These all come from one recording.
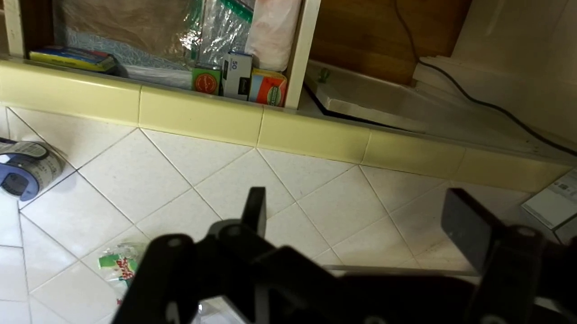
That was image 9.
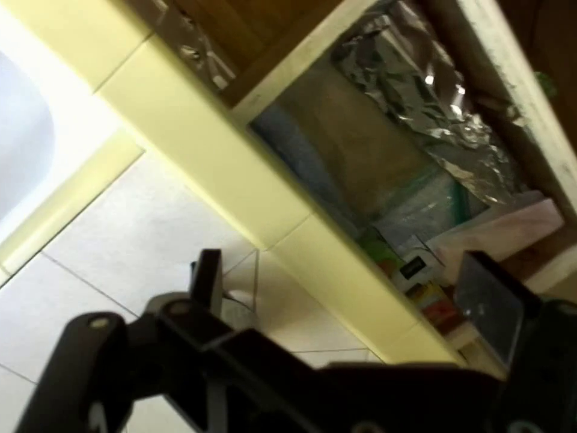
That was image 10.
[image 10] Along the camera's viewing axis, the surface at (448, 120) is 47 cm out.
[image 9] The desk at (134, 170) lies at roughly 45 cm from the camera.
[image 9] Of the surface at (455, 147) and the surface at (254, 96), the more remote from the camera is the surface at (254, 96).
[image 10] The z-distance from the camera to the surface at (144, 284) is 32 cm.
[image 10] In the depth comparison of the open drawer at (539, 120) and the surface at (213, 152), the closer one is the surface at (213, 152).
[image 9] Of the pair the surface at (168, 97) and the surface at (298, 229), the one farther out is the surface at (298, 229).
